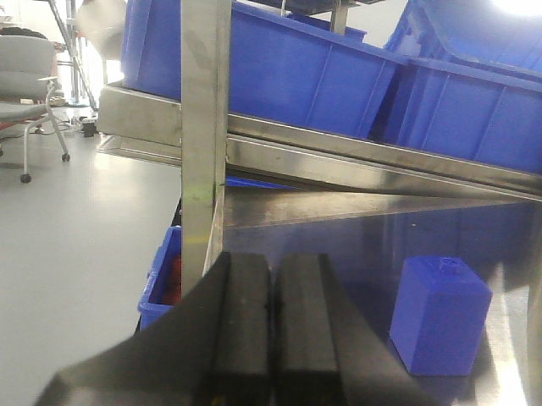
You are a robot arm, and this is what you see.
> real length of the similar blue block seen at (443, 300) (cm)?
8.4
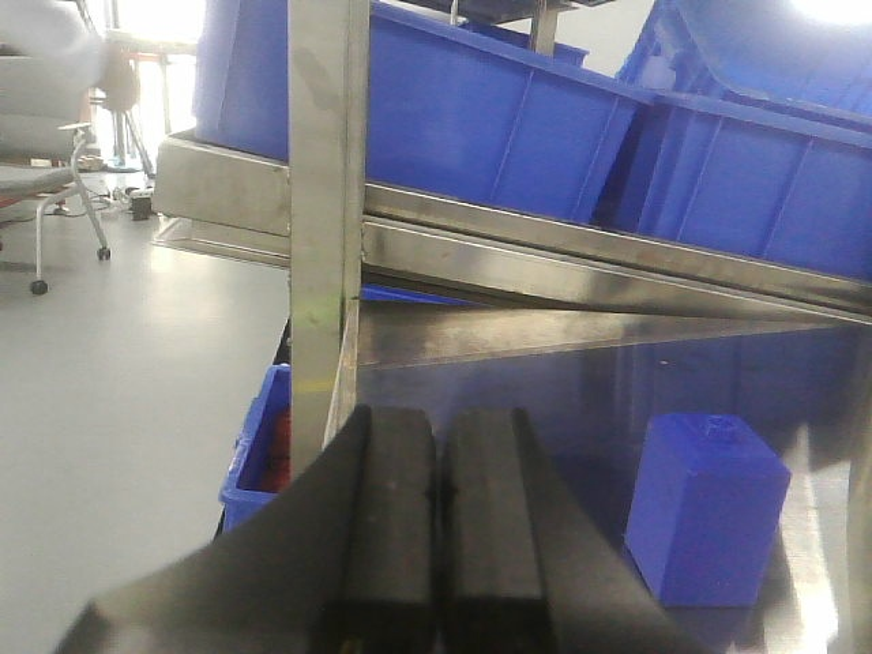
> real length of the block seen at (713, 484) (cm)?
8.4
